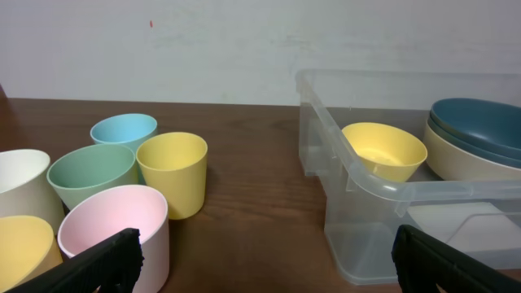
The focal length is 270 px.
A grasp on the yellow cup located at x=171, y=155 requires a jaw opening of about 66 millimetres.
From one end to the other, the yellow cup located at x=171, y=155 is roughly 102 millimetres.
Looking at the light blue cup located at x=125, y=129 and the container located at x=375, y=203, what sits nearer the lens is the container.
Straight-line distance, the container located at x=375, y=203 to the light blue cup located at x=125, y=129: 324 millimetres.
